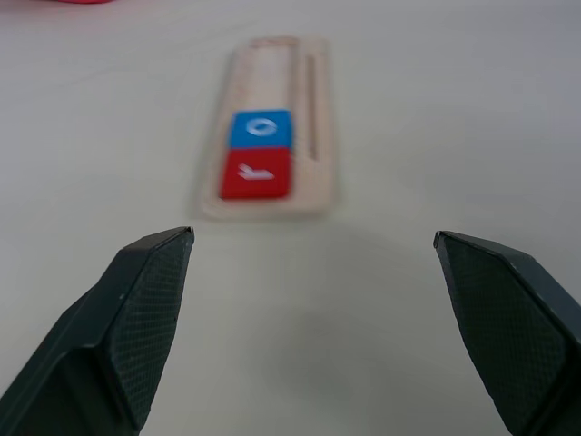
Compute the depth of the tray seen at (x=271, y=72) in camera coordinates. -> It's roughly 23.8 cm from the lens.
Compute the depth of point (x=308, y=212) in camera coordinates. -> It's roughly 16.0 cm from the lens.
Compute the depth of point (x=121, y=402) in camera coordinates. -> It's roughly 6.2 cm from the lens.
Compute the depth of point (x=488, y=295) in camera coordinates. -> It's roughly 7.5 cm from the lens.
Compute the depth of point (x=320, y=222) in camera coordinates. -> It's roughly 15.6 cm from the lens.
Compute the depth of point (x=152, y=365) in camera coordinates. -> It's roughly 7.3 cm from the lens.
